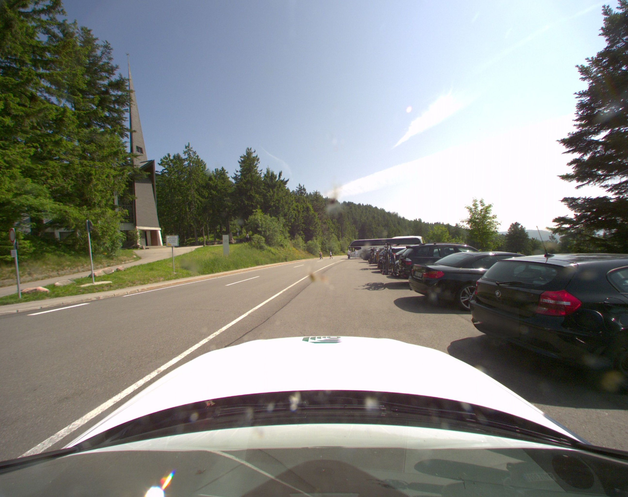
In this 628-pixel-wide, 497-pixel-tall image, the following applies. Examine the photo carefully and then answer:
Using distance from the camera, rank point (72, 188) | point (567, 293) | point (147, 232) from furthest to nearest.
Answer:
point (147, 232), point (72, 188), point (567, 293)

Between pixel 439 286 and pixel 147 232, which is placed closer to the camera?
pixel 439 286

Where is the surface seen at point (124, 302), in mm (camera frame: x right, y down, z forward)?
(-6766, 1889, 8221)

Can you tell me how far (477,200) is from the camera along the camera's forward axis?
1471 centimetres

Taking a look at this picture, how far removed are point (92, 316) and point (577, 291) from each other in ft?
32.2

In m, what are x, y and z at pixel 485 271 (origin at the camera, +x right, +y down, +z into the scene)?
(2.63, 0.38, 3.69)

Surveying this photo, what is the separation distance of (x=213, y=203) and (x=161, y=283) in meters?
44.8

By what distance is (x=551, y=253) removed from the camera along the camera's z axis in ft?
10.9

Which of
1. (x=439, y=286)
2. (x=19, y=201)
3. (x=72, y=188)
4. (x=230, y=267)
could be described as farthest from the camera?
(x=230, y=267)

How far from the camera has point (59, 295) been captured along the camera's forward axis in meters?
10.2

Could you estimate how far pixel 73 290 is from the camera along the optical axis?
430 inches

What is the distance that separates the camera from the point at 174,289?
10944mm

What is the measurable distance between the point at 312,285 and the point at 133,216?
118 feet

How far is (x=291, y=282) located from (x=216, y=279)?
6086 millimetres

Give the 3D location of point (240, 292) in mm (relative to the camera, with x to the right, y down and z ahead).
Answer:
(-2978, 1712, 8955)

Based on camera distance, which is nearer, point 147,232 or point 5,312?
point 5,312

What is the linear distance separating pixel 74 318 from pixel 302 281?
762cm

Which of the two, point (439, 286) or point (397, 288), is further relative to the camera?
point (397, 288)

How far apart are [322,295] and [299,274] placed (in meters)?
7.63

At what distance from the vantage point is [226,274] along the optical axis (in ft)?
60.7

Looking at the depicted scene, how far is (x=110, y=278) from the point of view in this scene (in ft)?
43.2

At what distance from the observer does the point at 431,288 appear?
18.8 feet

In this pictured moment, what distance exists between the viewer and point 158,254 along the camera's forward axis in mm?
26656
